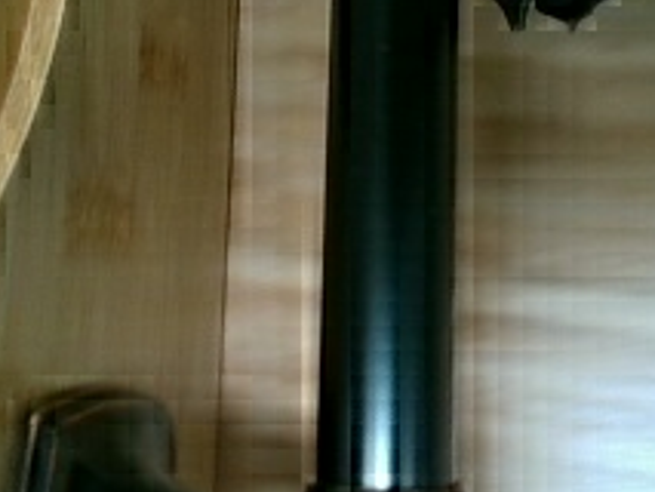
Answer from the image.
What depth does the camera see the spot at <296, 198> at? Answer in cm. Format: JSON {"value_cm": 20.9}
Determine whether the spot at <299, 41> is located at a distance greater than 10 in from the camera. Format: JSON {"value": false}
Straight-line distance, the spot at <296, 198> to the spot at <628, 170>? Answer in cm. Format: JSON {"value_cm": 7.2}
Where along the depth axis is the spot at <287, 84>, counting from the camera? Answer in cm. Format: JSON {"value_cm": 21.2}
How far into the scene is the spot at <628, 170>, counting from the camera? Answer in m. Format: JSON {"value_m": 0.202}
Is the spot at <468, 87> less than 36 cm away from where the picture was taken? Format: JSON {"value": true}
